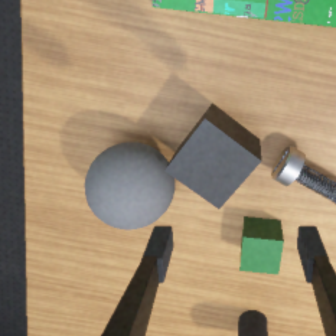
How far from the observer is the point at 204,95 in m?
0.28

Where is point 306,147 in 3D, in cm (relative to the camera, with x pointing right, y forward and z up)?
(11.3, 27.7, 1.6)

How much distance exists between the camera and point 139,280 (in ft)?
0.45

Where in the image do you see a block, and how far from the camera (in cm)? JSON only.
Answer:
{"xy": [261, 245], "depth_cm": 28.4}

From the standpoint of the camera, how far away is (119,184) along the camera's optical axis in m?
0.25

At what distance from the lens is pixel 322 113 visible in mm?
264

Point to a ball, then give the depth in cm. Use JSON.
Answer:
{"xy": [129, 186], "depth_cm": 25.3}

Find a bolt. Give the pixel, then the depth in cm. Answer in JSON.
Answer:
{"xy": [319, 184], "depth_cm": 26.5}

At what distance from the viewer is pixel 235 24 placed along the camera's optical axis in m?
0.25

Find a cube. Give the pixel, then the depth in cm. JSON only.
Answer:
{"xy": [215, 157], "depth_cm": 24.6}

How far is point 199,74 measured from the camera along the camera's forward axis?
27.4 centimetres

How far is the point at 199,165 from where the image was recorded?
25.1 centimetres

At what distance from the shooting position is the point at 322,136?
0.887 feet
